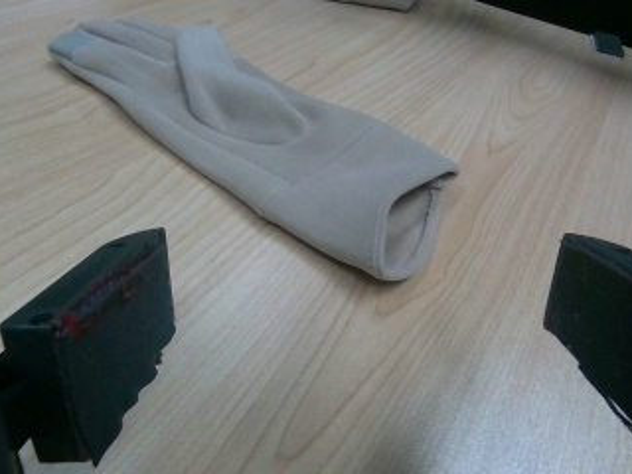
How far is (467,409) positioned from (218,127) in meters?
0.170

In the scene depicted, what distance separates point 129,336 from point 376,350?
8.7 cm

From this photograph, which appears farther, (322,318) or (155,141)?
(155,141)

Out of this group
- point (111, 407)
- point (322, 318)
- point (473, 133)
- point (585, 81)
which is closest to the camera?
point (111, 407)

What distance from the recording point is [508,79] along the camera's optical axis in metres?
0.293

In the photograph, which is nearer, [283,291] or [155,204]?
[283,291]

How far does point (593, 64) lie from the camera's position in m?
0.326

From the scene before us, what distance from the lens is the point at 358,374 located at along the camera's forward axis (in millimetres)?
136

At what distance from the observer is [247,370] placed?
13.4cm

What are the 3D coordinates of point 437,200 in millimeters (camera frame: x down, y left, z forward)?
(-17, -55, 194)

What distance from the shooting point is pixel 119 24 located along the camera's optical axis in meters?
0.252

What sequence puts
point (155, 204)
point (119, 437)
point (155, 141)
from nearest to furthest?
point (119, 437) → point (155, 204) → point (155, 141)

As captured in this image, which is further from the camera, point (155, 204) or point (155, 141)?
point (155, 141)

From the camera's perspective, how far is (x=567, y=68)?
0.316 metres

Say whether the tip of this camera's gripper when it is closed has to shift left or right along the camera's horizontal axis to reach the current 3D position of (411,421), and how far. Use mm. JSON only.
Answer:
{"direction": "right", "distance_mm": 18}

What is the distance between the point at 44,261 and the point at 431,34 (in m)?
0.311

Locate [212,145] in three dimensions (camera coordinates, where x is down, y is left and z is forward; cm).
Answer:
(-4.5, 5.0, 20.9)

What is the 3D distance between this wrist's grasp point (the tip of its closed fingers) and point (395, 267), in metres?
0.056

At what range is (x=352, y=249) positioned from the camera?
0.161 metres

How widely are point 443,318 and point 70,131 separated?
193mm

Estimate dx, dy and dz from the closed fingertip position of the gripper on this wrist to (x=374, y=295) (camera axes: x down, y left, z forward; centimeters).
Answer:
(1.4, -1.1, 4.5)

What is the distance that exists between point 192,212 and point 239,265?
0.035 m

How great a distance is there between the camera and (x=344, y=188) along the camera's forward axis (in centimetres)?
18.4

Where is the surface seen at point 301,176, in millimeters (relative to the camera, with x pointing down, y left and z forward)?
(-28, 7, 198)

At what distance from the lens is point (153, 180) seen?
0.190 meters

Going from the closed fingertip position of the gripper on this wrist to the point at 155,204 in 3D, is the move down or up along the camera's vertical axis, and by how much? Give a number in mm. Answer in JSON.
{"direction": "up", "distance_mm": 21}

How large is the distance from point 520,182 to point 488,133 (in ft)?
0.143
